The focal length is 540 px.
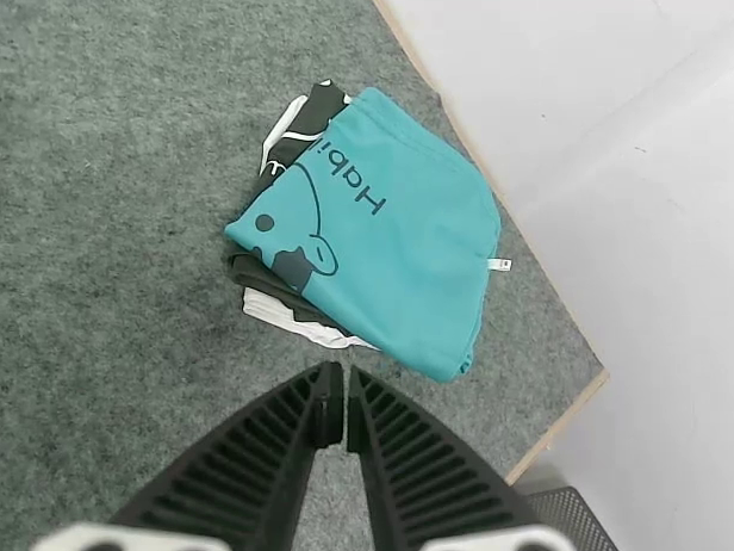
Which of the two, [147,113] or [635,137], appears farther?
[635,137]

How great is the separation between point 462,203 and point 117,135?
0.211 m

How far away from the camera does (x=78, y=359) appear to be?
0.253 metres

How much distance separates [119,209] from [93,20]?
131 mm

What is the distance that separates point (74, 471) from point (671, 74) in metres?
0.454

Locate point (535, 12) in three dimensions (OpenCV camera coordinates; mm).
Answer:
(139, -216, 443)

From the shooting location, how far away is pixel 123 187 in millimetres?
301

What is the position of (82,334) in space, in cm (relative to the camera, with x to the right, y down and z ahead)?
(-13.5, 2.8, 25.9)

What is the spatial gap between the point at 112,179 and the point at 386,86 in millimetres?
256

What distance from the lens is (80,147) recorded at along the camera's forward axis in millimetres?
296

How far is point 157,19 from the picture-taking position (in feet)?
1.184

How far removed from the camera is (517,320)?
0.438 metres

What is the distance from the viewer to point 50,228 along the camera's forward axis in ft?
0.889

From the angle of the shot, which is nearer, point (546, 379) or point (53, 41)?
point (53, 41)

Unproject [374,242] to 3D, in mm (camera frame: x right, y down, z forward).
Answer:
(5, -19, 312)

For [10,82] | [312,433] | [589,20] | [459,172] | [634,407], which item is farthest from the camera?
[634,407]

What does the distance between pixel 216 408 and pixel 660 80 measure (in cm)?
38.9

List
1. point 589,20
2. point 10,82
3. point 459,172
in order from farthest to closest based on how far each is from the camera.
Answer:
point 589,20, point 459,172, point 10,82

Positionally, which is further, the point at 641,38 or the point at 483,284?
the point at 641,38

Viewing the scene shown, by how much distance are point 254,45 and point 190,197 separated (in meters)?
0.148

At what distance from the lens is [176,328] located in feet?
0.934

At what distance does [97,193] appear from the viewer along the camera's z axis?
291 mm

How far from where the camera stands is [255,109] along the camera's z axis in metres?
0.376
